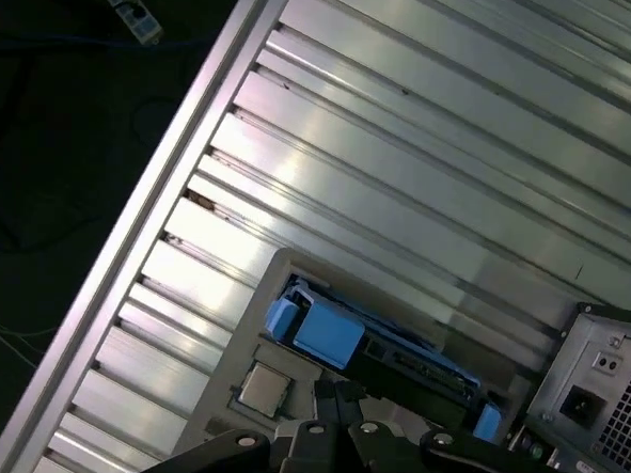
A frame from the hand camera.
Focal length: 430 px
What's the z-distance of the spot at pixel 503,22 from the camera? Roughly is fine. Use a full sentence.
From where the picture was taken, the spot at pixel 503,22 is about 36 cm away.
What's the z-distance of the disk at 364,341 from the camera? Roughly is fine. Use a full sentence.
From where the picture was taken, the disk at 364,341 is about 19 cm away.
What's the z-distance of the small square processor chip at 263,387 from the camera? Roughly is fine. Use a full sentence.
From where the picture was taken, the small square processor chip at 263,387 is about 33 cm away.
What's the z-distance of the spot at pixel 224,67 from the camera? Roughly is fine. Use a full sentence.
From where the picture was taken, the spot at pixel 224,67 is about 36 cm away.
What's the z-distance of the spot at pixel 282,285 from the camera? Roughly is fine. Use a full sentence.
From where the picture was taken, the spot at pixel 282,285 is about 31 cm away.
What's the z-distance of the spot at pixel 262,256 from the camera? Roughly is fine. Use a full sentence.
From where the picture was taken, the spot at pixel 262,256 is about 35 cm away.
